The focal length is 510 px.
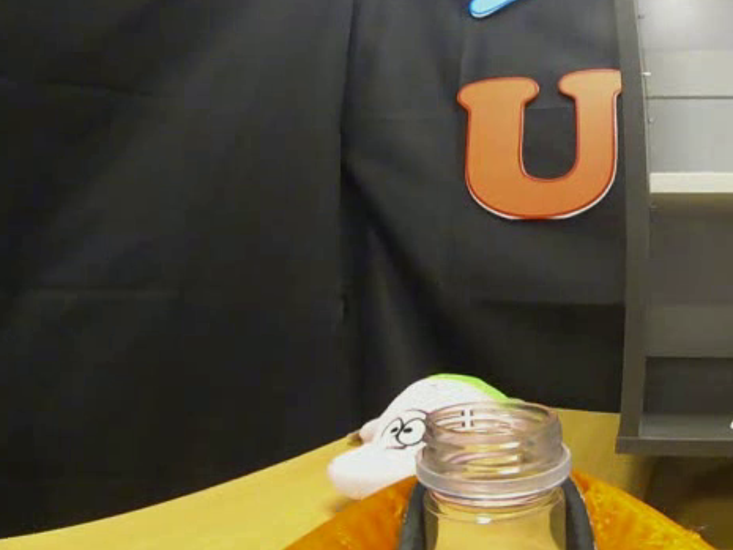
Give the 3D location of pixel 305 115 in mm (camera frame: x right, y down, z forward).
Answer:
(-132, -343, 934)

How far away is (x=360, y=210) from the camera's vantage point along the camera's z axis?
1014 mm

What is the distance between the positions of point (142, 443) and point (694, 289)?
35.87 inches

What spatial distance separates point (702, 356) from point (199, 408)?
805 millimetres

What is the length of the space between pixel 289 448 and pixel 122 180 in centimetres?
62.7

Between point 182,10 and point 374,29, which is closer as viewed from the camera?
point 182,10

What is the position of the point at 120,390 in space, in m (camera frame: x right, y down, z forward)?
(-0.437, 0.221, 0.782)

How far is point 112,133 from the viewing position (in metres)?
0.75

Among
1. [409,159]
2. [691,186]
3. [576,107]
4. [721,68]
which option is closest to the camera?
[691,186]

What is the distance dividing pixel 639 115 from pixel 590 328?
550mm

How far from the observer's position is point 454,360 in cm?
94.8

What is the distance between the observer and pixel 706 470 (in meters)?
0.44

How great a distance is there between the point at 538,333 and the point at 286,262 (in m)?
0.48

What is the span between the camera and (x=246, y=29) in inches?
33.45

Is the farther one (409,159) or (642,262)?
(409,159)

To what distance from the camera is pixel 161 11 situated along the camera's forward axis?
2.469 ft

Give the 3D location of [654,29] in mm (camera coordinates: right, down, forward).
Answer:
(373, -390, 530)

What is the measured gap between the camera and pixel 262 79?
881 millimetres

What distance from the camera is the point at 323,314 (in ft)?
3.22

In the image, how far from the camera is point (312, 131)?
94.9 cm

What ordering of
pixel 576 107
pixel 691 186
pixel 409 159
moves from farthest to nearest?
pixel 409 159
pixel 576 107
pixel 691 186

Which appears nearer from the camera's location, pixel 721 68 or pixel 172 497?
pixel 721 68

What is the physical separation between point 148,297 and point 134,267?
0.198 ft
